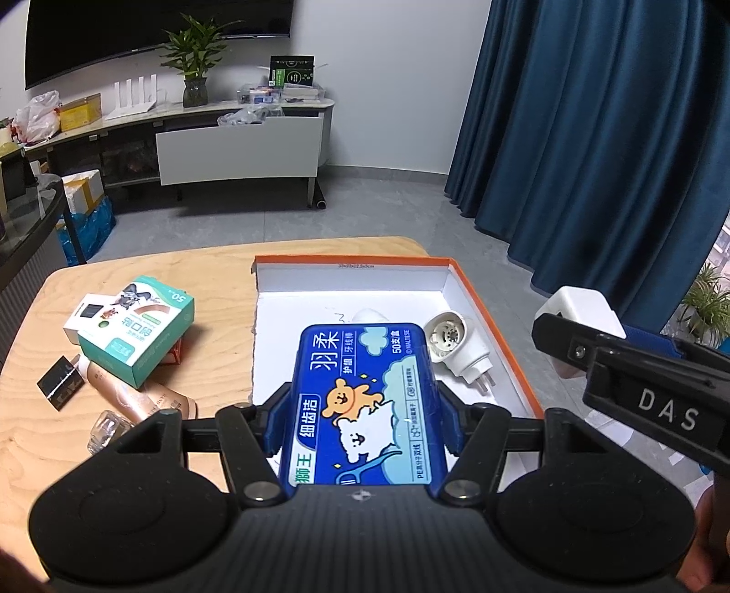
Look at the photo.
lens-to-surface at 299,52 distance (cm): 118.0
point-to-point distance the blue floss box @ 363,402–the surface at 336,334 (cm): 3.8
the low cabinet @ 237,151-the tan tube @ 132,397 closer to camera: tan tube
the green-and-white carton @ 137,333 depth (from camera) (cm): 23.3
depth to the blue floss box @ 363,402 (cm): 12.3
distance from camera to the surface at 336,334 (cm): 15.1
